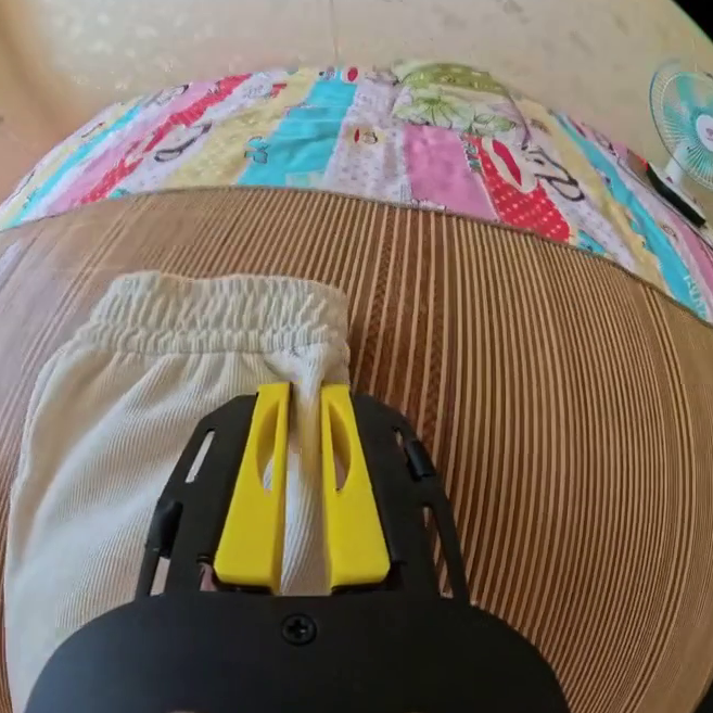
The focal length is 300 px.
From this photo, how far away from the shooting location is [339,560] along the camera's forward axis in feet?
0.187

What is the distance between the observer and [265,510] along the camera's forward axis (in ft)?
0.213

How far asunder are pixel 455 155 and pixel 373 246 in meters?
0.284

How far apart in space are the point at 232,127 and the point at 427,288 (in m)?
0.494

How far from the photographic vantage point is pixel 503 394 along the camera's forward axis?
218 millimetres

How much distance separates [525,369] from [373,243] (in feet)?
0.576

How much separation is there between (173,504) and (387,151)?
0.500 metres

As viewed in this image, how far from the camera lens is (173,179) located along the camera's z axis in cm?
34.7

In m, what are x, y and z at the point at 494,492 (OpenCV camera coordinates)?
(0.095, 0.086, 0.182)

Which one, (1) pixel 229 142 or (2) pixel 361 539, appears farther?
(1) pixel 229 142

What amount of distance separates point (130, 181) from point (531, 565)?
2.183 feet

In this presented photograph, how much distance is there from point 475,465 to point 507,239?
252 mm

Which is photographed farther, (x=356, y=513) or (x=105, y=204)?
(x=105, y=204)

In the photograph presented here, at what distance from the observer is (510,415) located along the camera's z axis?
0.210 m

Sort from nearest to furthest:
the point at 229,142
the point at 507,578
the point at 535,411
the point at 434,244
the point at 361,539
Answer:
the point at 361,539, the point at 507,578, the point at 535,411, the point at 434,244, the point at 229,142

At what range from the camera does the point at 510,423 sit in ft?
0.676

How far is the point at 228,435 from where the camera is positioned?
8.5 centimetres

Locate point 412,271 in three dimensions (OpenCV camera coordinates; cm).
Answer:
(5.2, -7.6, 27.2)

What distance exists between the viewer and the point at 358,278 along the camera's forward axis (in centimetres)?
26.3

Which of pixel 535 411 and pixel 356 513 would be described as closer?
pixel 356 513

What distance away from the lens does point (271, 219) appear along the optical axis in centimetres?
29.5

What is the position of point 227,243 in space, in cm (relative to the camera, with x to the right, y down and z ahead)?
(-12.2, -11.4, 27.3)

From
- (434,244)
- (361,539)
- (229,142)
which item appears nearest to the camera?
(361,539)
